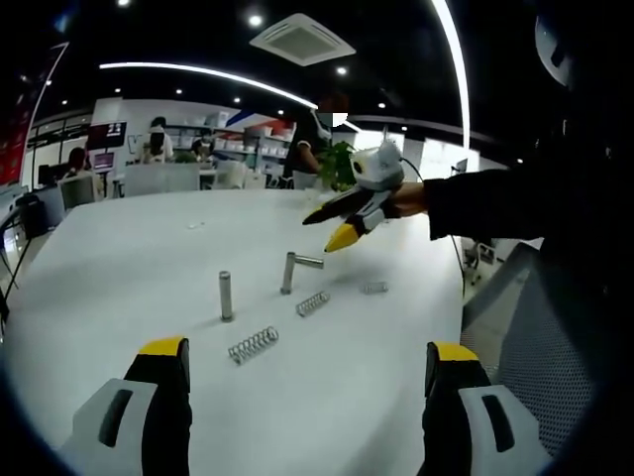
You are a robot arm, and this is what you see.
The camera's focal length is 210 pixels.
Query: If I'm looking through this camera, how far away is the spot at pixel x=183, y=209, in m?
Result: About 0.604 metres
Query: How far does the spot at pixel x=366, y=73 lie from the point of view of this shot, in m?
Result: About 2.618 metres
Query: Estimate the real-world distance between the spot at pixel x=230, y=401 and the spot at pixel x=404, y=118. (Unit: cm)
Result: About 544.6 centimetres
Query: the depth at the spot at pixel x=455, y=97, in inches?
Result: About 91.3 inches
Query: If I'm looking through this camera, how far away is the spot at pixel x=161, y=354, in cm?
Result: About 6.6 centimetres
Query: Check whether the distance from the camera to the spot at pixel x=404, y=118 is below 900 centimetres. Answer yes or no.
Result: Yes
